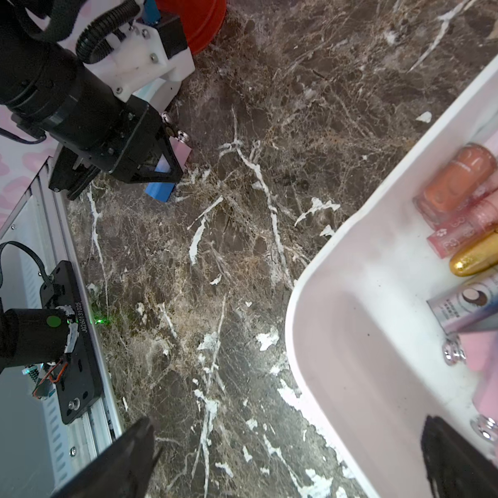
Would turning the camera to the left make the storage box near x=327, y=310 drift toward the edge of the frame? yes
Suppose someone pokes the storage box near x=327, y=310 so it slides right in the picture; does it go away from the centre or toward the centre of the frame? away from the centre
